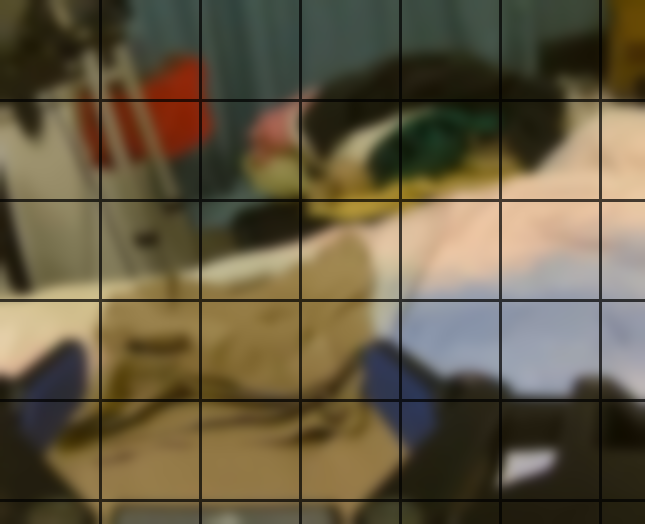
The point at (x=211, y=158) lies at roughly 1.52 metres from the camera.
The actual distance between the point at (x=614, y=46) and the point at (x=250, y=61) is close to 1.04 metres.
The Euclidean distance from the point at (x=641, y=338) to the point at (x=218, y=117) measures 1.32 metres.
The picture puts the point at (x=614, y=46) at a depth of 1.39 metres.
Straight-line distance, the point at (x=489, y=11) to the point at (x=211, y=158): 0.88 metres.
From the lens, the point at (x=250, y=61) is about 1.49 metres away.
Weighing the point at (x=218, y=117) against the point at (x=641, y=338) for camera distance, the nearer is the point at (x=641, y=338).
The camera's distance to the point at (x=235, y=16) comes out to 1.45 metres.
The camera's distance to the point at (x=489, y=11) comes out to 1.45 metres.
